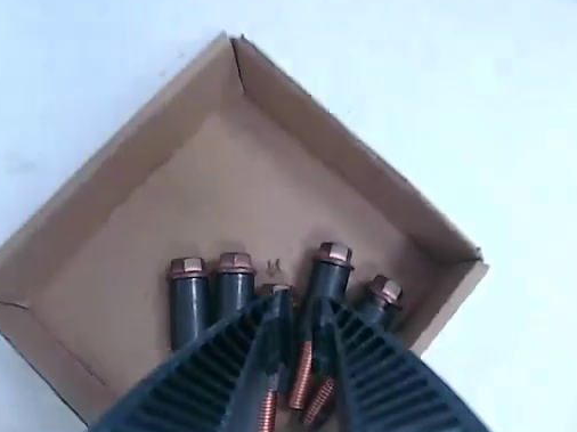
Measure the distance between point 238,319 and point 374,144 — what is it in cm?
15.8

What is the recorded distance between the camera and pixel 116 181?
235 mm

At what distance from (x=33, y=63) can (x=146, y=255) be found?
111 mm

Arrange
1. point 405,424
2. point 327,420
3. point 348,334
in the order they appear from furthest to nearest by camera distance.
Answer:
point 327,420 > point 348,334 > point 405,424

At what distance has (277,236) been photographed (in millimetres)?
247

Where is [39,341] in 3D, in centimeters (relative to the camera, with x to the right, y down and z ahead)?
(-10.5, 5.3, 22.6)

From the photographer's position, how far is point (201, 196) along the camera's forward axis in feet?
0.820

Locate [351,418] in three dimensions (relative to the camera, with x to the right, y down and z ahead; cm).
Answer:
(1.1, 3.5, 8.8)

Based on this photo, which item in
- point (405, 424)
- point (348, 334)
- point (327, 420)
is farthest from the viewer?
point (327, 420)

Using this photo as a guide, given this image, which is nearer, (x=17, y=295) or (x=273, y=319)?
(x=273, y=319)

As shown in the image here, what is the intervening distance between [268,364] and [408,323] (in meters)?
0.120

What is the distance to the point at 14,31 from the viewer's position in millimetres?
264

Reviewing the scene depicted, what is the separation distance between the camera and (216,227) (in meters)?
0.248

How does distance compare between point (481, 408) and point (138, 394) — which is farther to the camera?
point (481, 408)

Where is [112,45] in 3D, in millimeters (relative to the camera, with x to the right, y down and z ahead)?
(-87, -85, 263)

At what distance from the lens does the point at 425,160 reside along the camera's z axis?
254 millimetres

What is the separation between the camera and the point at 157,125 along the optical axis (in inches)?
9.02

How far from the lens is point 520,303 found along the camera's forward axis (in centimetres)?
24.4

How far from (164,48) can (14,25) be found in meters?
0.074

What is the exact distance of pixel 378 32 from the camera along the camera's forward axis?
0.263 meters

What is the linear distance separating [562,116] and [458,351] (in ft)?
0.429

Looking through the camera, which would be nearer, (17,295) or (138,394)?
(138,394)

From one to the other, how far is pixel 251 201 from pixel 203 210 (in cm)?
2.3
